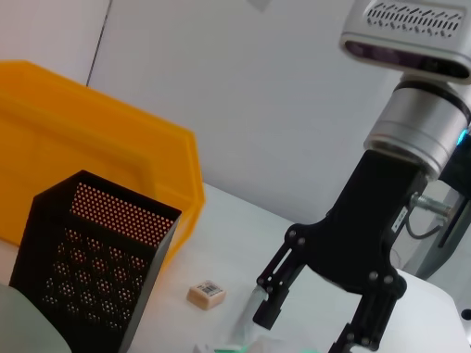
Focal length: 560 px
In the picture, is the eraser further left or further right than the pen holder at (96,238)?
right
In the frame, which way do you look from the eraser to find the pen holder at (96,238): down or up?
up
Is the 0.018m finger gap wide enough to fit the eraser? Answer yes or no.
no
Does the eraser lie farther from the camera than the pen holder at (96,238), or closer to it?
farther
